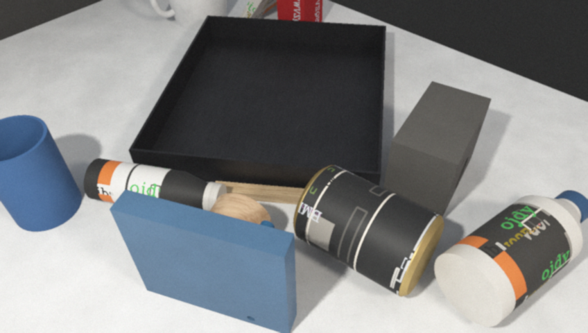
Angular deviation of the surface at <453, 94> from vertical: 90 degrees
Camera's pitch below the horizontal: 45 degrees
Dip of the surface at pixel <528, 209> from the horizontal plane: 23 degrees
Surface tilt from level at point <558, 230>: 28 degrees
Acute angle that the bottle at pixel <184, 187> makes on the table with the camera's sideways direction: 13 degrees
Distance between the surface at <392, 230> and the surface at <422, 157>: 8.5 centimeters
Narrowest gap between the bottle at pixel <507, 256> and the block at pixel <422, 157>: 3.8 centimeters
